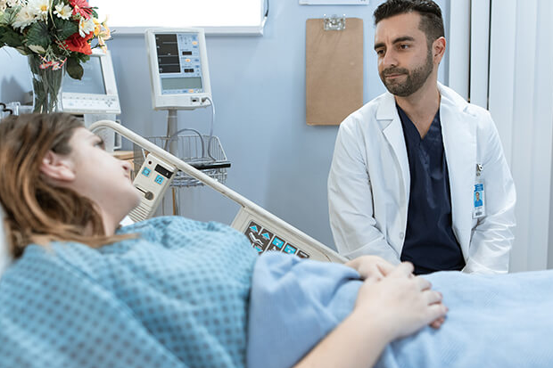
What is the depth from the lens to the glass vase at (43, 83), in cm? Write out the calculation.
Edge pixels: (38, 56), (44, 112)
Physical size across the view ≈ 19.0 cm
Size in the image = √((44 − 38)² + (112 − 56)²) = 56 px
Focal length ≈ 580 px
Distance from the camera = focal length × physical size / size in the image = 580 × 19.0 / 56 = 196.8 cm
